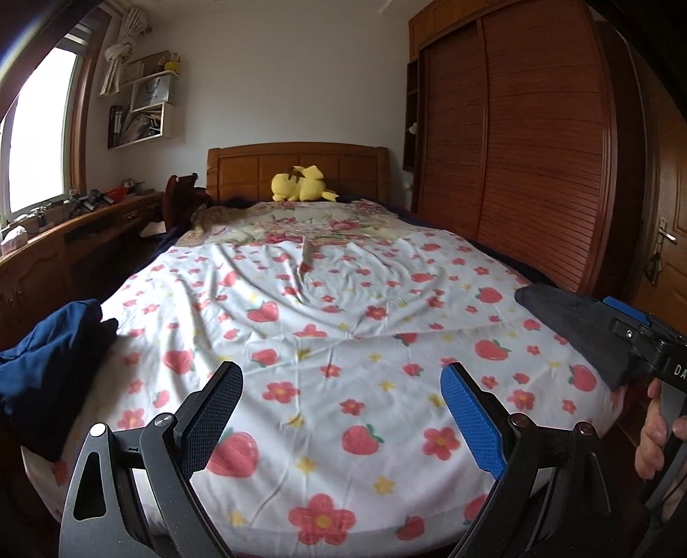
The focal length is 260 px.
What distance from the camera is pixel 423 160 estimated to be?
1.53 metres

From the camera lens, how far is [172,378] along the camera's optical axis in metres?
0.33

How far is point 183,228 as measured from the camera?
120.2 cm

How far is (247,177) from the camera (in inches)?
67.84

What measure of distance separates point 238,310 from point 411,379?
1.154 feet

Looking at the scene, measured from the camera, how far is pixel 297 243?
92.8 cm

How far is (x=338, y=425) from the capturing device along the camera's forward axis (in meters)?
0.28

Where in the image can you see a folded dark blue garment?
(47, 356)

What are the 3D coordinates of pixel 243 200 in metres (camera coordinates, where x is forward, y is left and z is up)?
(1.655, 0.659, 0.626)

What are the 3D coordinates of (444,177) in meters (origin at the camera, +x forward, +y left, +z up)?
(1.339, -0.581, 0.654)

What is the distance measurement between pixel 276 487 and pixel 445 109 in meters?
1.71

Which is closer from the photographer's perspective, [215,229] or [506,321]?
[506,321]

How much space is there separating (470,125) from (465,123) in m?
0.05

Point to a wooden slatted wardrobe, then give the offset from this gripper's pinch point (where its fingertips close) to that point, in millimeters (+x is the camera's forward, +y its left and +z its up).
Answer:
[515,172], offset (680, -680, 506)

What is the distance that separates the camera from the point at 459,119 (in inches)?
42.95

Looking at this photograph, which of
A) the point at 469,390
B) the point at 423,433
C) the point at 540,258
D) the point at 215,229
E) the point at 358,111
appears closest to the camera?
the point at 469,390

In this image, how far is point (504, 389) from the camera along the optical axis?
309 mm

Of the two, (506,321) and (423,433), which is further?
(506,321)

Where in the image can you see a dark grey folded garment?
[576, 326]

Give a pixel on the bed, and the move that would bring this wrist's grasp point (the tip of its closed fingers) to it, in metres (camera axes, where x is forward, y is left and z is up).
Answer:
[344, 326], offset (0.332, -0.005, -0.024)

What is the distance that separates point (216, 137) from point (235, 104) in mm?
304

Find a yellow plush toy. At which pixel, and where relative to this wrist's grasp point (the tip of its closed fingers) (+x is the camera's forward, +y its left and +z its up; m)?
(303, 185), offset (1.458, 0.240, 0.713)
